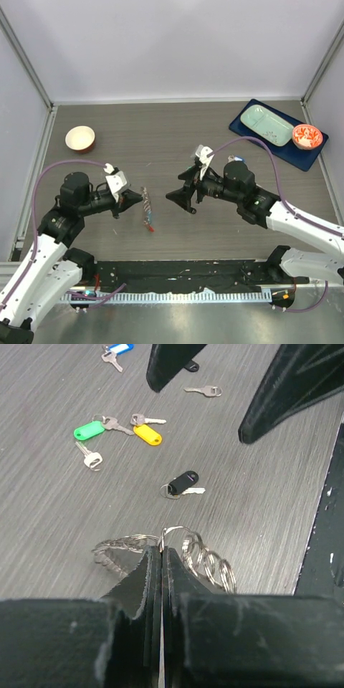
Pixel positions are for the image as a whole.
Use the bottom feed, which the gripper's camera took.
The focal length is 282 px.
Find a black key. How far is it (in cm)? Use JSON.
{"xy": [182, 482], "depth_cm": 37.8}
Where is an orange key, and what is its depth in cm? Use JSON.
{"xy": [148, 433], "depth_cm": 40.9}
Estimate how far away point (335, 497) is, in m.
0.379
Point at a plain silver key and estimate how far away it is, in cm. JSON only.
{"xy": [203, 391], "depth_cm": 44.7}
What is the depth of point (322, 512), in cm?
36.9
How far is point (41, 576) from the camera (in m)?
0.330
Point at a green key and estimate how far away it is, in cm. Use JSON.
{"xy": [89, 430], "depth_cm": 40.7}
